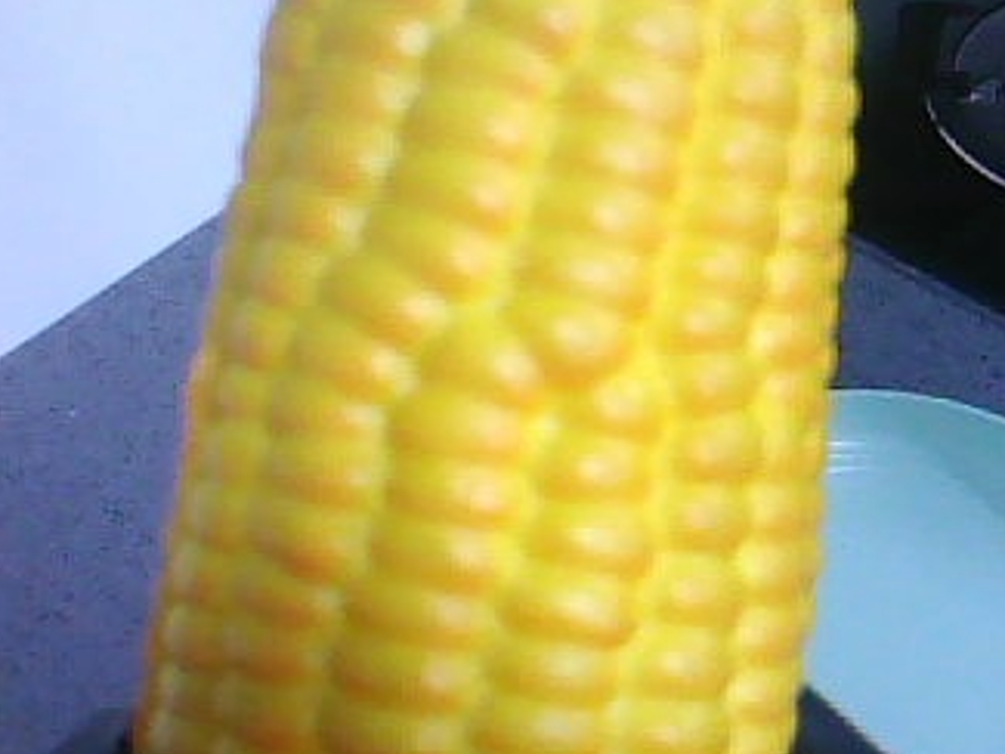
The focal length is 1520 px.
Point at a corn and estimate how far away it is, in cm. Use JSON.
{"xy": [465, 727], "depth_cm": 9.1}
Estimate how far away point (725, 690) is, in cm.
9.7
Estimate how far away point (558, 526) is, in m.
0.09
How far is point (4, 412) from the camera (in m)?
0.64
